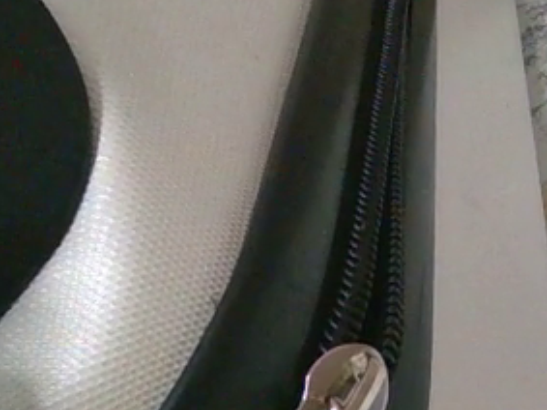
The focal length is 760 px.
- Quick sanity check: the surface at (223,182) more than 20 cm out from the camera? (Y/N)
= N.
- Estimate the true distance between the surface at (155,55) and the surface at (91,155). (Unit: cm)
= 2.0
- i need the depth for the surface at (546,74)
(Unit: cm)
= 31.8
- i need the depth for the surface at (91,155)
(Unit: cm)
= 9.3
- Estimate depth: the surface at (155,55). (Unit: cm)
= 10.5
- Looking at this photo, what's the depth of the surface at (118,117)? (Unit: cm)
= 9.7
